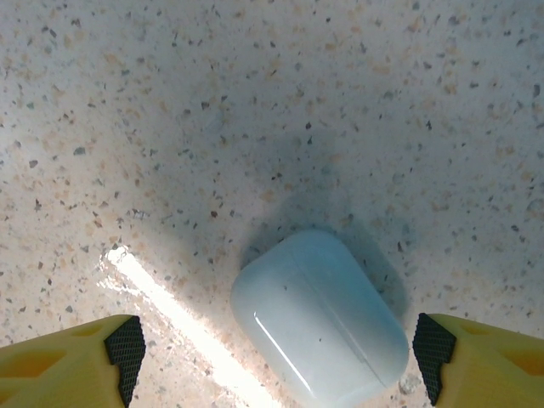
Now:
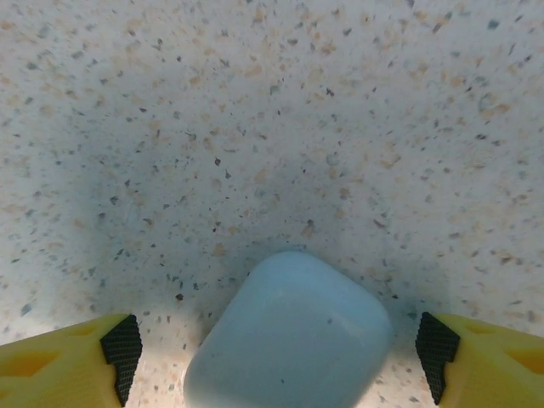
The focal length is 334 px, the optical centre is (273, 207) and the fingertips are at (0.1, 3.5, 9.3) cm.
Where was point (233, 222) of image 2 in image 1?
[291, 181]
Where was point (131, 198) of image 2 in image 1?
[220, 112]
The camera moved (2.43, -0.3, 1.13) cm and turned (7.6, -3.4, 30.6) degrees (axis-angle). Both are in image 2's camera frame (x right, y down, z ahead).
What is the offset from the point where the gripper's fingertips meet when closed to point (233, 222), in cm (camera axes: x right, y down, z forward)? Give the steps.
Same point in image 1: (291, 181)
Lens distortion: small
Without the rotation = (291, 181) rotated by (-7.6, 3.4, -30.6) degrees = (306, 213)
Disparity in x = 306 - 233 = 73 px
Pixels from centre = 306 - 273 = 33 px
Depth = (focal length * move right - pixels from centre * move ahead) / disparity = (334 * 2.43 - 33 * 1.13) / 73 = (811.62 - 37.29) / 73 = 774.33 / 73 = 10.6 cm
Right of the camera = (x - centre x) * depth / focal length = (233 - 273) * 10.6 / 334 = -1.3 cm
Down from the camera = (y - centre y) * depth / focal length = (222 - 207) * 10.6 / 334 = 0.5 cm
From the fingertips = (right, down, depth) - fingertips = (-1.3, 0.5, 10.6) - (0.1, 3.5, 9.3) = (-1.4, -3.0, 1.3) cm
Between the fingers? no
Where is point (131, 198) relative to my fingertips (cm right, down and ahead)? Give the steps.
Same point in image 1: (220, 112)
Lens distortion: small
Without the rotation = (220, 112) rotated by (-7.6, 3.4, -30.6) degrees = (212, 191)
Disparity in x = 212 - 131 = 81 px
Pixels from centre = 212 - 273 = -61 px
Depth = (focal length * move right - pixels from centre * move ahead) / disparity = (334 * 2.43 - (-61) * 1.13) / 81 = (811.62 - (-68.93)) / 81 = 880.55 / 81 = 10.9 cm
Right of the camera = (x - centre x) * depth / focal length = (131 - 273) * 10.9 / 334 = -4.6 cm
Down from the camera = (y - centre y) * depth / focal length = (198 - 207) * 10.9 / 334 = -0.3 cm
From the fingertips = (right, down, depth) - fingertips = (-4.6, -0.3, 10.9) - (0.1, 3.5, 9.3) = (-4.7, -3.8, 1.6) cm
Between the fingers? no
